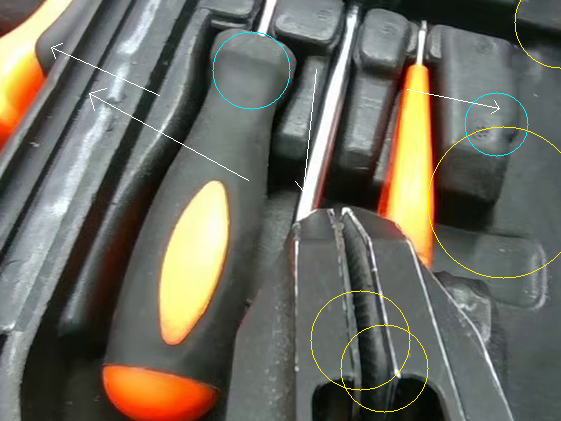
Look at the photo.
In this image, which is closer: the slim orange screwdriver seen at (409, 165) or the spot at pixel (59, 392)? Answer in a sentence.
The spot at pixel (59, 392) sits closer.
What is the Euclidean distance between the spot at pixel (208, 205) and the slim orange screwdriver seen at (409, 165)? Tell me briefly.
Best guess: 4.6 cm.
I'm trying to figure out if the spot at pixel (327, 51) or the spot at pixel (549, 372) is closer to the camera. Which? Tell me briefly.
Closer: the spot at pixel (549, 372)
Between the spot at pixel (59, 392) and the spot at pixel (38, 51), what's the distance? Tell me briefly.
Somewhere around 7.7 cm.
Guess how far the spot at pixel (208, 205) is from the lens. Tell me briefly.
Roughly 9.5 cm from the viewpoint.
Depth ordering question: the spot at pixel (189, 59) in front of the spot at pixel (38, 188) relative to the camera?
No.
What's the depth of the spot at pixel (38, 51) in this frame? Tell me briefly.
Close to 11.8 cm.
